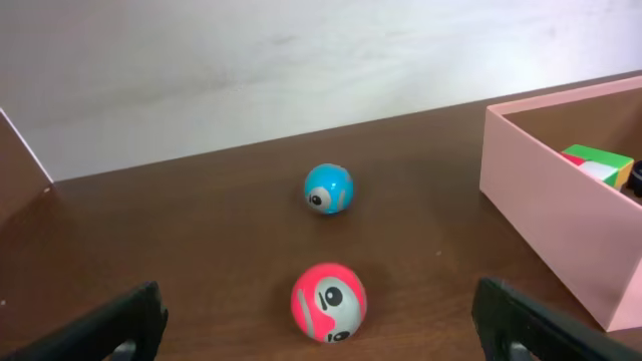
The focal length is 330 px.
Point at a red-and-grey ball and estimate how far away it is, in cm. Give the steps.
Position in the image: (328, 304)
Edges: (301, 275), (355, 329)
Apparent size = √((355 - 301)² + (329 - 275)²) = 76 px
Actual size ≈ 5.4 cm
Distance from the camera = focal length × actual size / apparent size = 330 × 5.4 / 76 = 23.4 cm
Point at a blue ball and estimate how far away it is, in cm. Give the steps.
Position in the image: (328, 190)
Edges: (328, 163), (328, 214)
Apparent size = 214 - 163 = 51 px
Actual size ≈ 5.8 cm
Distance from the camera = focal length × actual size / apparent size = 330 × 5.8 / 51 = 37.5 cm
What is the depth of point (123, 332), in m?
0.08
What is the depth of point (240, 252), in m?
0.37
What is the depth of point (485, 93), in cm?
60.1
